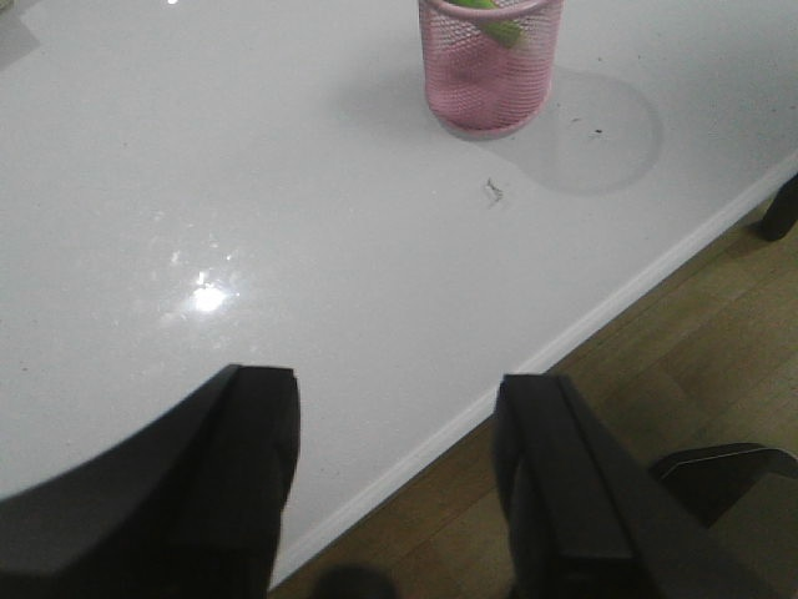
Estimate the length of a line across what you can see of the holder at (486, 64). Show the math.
Actual size ≈ 7.5 cm
Opposite edges: (424, 69), (551, 69)
Apparent size = 551 - 424 = 127 px
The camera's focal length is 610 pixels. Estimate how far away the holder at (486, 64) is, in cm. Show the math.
Depth = focal length * actual size / apparent size = 610 * 7.5 / 127 = 36.0 cm
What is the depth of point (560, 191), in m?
0.363
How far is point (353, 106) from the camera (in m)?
0.408
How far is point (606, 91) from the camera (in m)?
0.388
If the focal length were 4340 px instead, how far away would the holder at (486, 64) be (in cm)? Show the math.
Depth = focal length * actual size / apparent size = 4340 * 7.5 / 127 = 256.3 cm
